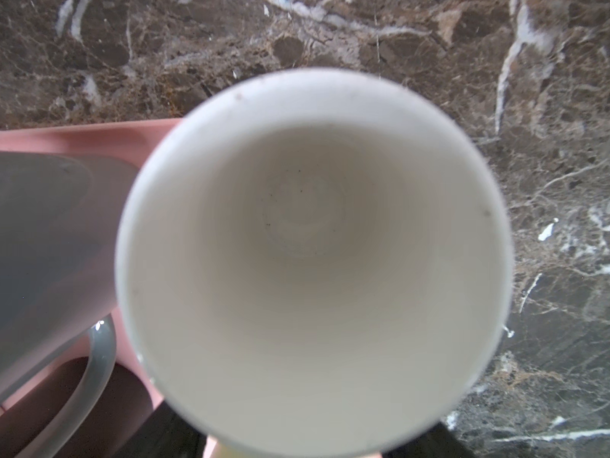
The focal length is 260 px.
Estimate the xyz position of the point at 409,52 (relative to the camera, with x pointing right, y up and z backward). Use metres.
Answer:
(0.056, 0.089, -0.141)

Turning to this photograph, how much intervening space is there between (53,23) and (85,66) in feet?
0.079

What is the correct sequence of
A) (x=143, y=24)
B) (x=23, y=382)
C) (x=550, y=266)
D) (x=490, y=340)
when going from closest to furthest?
(x=490, y=340), (x=23, y=382), (x=143, y=24), (x=550, y=266)

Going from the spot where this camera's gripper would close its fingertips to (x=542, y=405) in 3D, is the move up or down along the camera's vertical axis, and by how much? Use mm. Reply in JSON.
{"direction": "down", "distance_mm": 70}

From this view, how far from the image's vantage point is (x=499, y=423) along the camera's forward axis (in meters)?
0.199

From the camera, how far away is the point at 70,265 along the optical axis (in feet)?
0.282

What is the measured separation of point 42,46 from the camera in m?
0.134

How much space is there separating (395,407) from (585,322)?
0.205 meters

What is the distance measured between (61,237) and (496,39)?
0.217 m

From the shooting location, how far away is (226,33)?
0.441 feet

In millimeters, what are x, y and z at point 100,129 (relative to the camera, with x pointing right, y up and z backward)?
(-110, 50, -132)

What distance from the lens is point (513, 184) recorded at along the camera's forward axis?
0.159m

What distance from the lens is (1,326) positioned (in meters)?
0.064

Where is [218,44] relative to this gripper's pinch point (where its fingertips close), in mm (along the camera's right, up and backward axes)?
(-41, 143, -41)

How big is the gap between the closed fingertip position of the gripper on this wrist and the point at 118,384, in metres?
0.148

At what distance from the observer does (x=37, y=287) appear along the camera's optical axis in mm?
73

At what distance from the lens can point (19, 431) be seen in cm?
12.7

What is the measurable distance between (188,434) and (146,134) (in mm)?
134

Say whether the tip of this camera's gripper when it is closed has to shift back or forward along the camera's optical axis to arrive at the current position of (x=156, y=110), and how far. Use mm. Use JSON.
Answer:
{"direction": "forward", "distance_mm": 47}

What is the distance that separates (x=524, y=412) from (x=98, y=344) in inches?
11.31

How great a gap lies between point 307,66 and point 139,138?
101 mm

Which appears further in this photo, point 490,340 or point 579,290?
point 579,290

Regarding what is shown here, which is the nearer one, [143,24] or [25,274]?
[25,274]

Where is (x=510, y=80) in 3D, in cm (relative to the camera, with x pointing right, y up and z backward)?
(11.2, 7.6, -14.6)

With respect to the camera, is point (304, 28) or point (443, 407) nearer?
point (443, 407)

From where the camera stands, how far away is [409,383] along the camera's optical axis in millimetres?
63

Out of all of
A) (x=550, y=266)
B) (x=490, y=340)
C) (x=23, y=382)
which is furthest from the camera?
(x=550, y=266)
